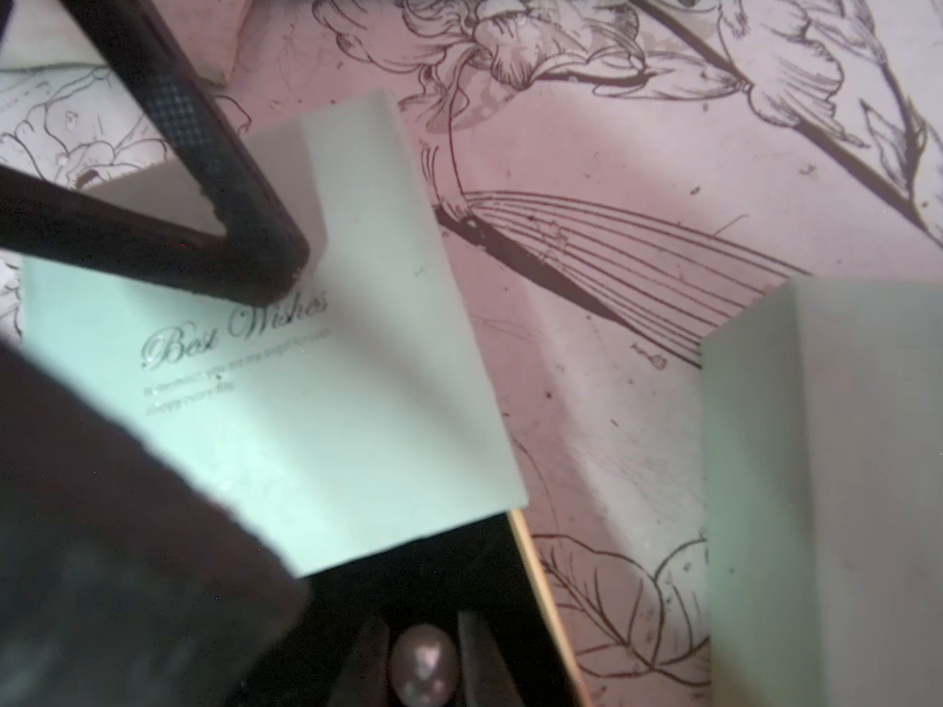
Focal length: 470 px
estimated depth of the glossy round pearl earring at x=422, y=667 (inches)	3
